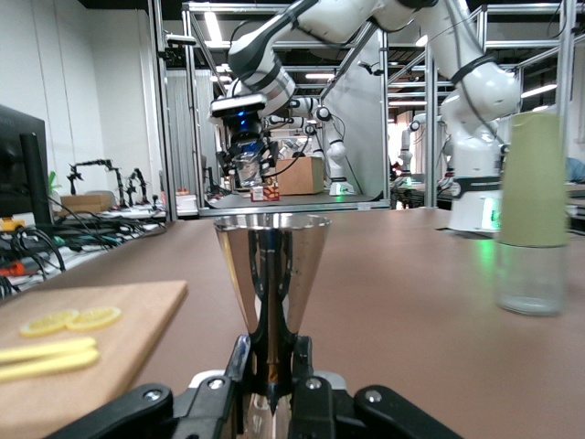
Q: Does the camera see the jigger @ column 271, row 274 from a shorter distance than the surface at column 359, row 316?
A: Yep
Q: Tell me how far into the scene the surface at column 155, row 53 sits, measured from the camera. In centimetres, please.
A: Looks like 145.4 cm.
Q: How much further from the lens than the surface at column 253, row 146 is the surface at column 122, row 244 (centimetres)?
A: The gap is 30.0 cm.
